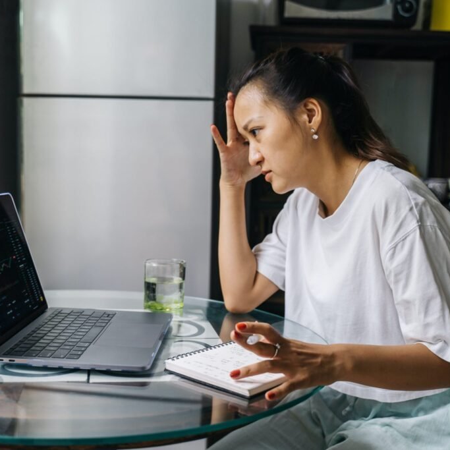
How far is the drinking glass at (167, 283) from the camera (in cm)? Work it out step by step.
Edges: (164, 259), (164, 312)
Physical span ≈ 11.2 cm
Span in pixels = 312 - 259 = 53 px
Focal length ≈ 600 px
Distance from the camera = focal length * physical span / span in pixels = 600 * 11.2 / 53 = 126.8 cm
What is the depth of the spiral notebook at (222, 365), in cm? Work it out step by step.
Edges: (165, 361), (284, 380)
Physical span ≈ 17.2 cm
Span in pixels = sqrt((284 - 165)^2 + (380 - 361)^2) = 121 px
Distance from the camera = focal length * physical span / span in pixels = 600 * 17.2 / 121 = 85.3 cm
